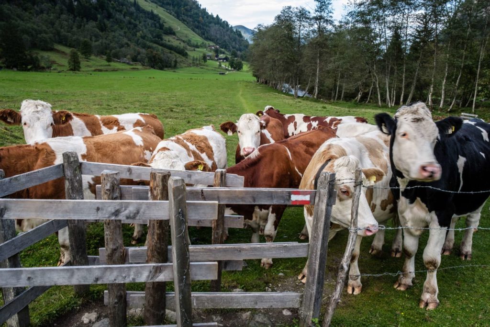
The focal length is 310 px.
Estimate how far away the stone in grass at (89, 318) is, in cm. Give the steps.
Edges: (81, 319), (98, 316)
True size ≈ 22.2 cm
Size in the image = √((98 − 81)² + (319 − 316)²) = 17 px
Depth = focal length × true size ÷ size in the image = 310 × 22.2 ÷ 17 = 404.8 cm
